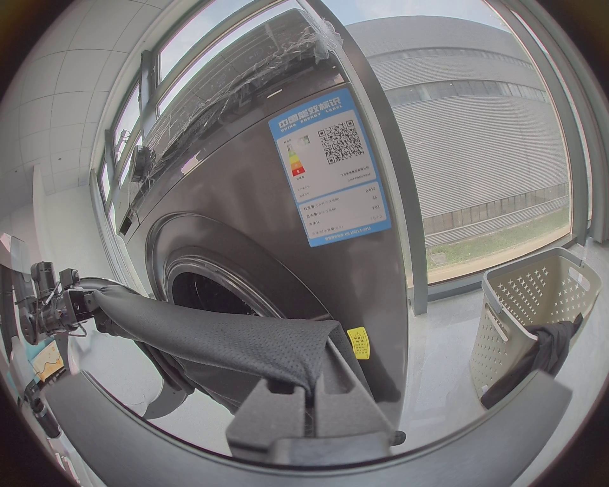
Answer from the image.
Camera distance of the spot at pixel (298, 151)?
115 mm, roughly.
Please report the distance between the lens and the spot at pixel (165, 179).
That's 164 mm.
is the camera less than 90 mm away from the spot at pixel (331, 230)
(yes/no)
no
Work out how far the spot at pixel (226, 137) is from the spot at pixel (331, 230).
It's about 127 mm.
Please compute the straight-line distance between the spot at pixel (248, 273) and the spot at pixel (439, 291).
About 914 mm.
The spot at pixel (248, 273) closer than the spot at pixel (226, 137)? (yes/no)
no
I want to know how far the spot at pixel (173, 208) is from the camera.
It's 178 mm away.
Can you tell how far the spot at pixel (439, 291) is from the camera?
The spot at pixel (439, 291) sits about 673 mm away.
